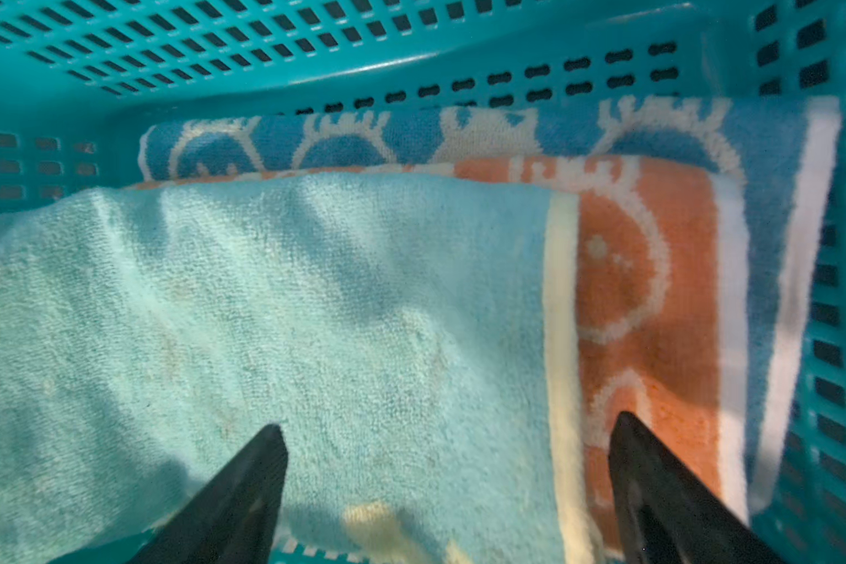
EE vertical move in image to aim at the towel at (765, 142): up
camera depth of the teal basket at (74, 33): 137 mm
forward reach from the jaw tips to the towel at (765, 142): 37 mm
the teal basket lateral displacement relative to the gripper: 130 mm to the left
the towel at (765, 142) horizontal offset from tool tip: 92 mm to the right
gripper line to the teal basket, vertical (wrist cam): 88 mm up
